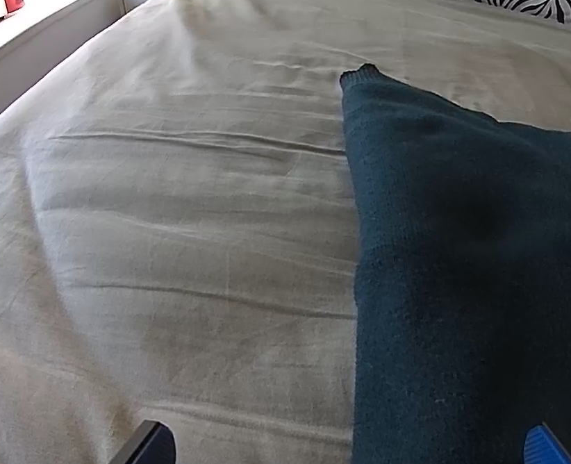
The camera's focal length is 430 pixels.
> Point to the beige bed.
column 138, row 249
